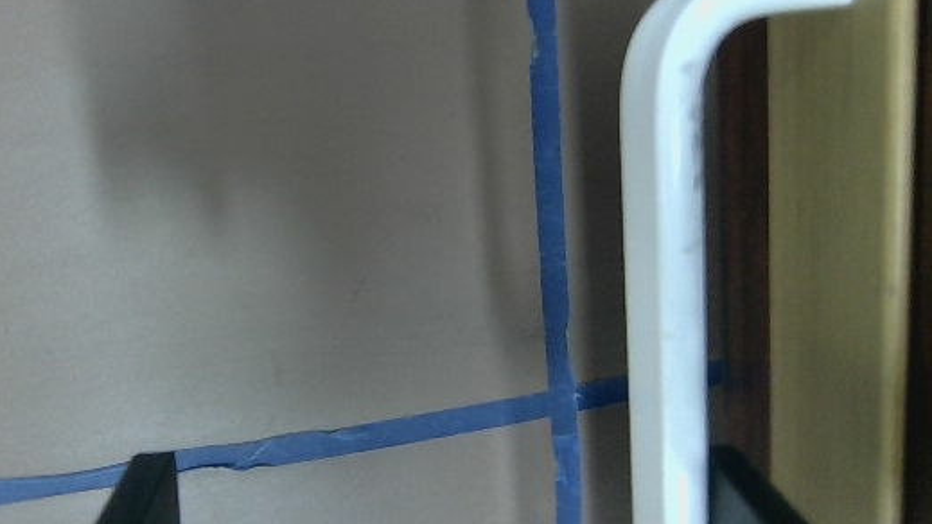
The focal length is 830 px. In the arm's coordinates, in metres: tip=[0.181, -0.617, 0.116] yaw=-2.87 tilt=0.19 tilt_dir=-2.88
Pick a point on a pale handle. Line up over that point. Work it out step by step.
Pale handle: at (663, 273)
Where the gripper would land: (334, 299)
Offset right in the picture ≈ 0.045 m
Offset up in the picture ≈ 0.037 m
Picture right, in the arm's axes = (cos(yaw), sin(yaw)) = (cos(-2.87), sin(-2.87)) = (-0.963, -0.268)
Picture up, in the arm's axes = (-sin(yaw), cos(yaw)) = (0.268, -0.963)
Move = offset right × picture right + offset up × picture up = 0.045 × (-0.963, -0.268) + 0.037 × (0.268, -0.963) = (-0.033, -0.048) m
New position = tip + move = (0.181, -0.617) + (-0.033, -0.048) = (0.148, -0.665) m
Distance to move = √((-0.033)² + (-0.048)²) = 0.058 m
Already lined up (within 0.02 m)? 0.058 ≥ 0.02, so no
